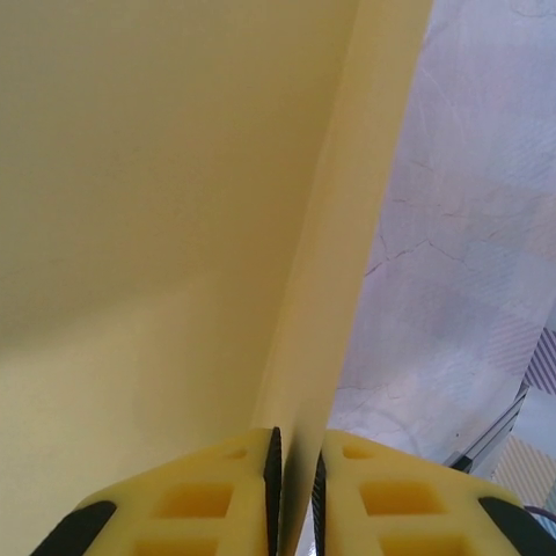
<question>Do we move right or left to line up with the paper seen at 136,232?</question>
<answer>left</answer>
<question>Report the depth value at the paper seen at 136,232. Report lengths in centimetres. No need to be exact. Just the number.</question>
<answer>11</answer>
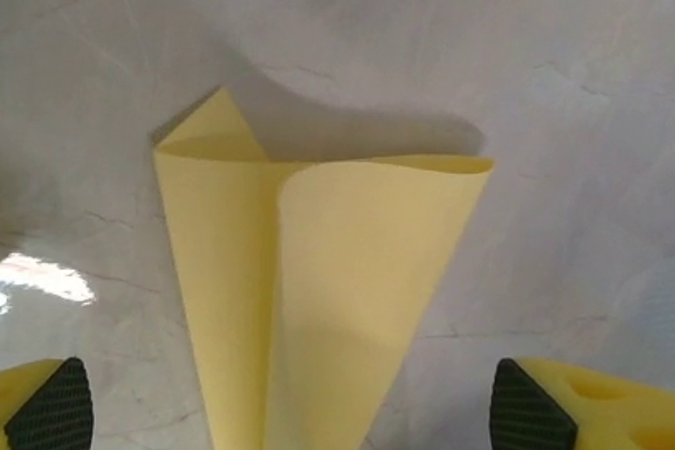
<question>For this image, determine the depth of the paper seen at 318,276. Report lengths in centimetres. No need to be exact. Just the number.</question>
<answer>14</answer>
